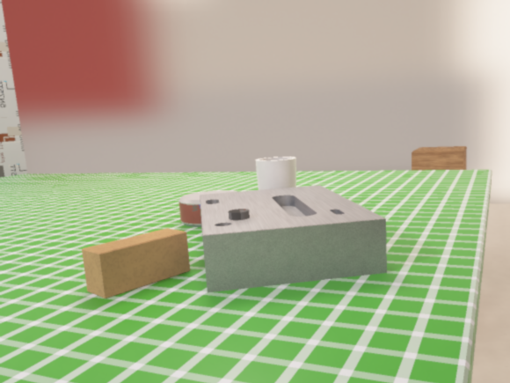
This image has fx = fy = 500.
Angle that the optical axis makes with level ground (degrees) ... 8
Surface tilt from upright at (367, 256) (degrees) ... 0
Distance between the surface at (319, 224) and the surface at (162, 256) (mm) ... 137
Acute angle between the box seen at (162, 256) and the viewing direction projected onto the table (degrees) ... 46
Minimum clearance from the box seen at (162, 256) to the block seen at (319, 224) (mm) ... 14
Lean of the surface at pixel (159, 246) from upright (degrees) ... 0
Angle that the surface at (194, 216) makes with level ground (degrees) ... 90
